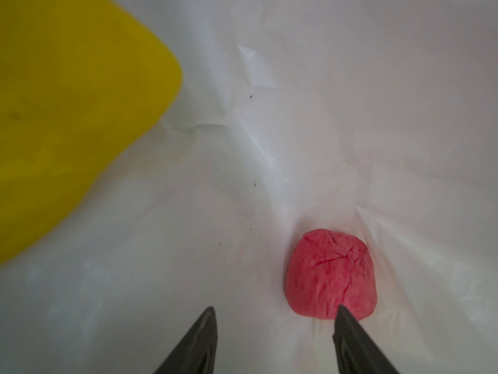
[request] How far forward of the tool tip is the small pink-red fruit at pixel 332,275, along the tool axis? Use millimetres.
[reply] The small pink-red fruit at pixel 332,275: 48 millimetres.
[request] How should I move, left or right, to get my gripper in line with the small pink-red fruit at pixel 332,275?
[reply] Hmm, right.
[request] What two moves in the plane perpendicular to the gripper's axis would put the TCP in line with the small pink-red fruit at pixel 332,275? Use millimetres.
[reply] Move 42 millimetres right and 25 millimetres down.
